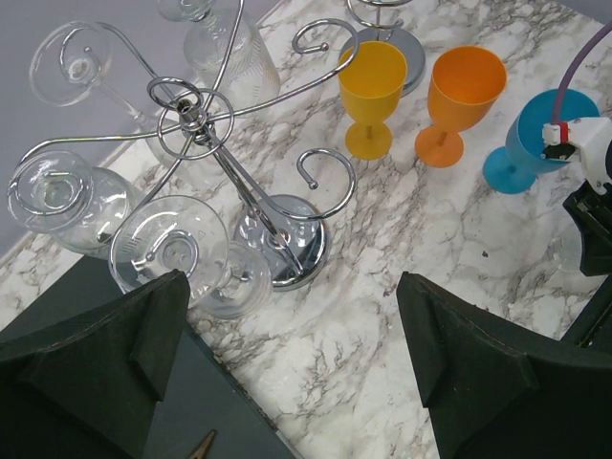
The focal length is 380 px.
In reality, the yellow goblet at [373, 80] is 2.8 inches wide.
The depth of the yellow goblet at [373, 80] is 19.3 inches.
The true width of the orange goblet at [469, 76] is 2.9 inches.
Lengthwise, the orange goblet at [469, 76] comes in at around 7.0 inches.
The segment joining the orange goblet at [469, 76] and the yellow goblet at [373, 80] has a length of 4.7 inches.
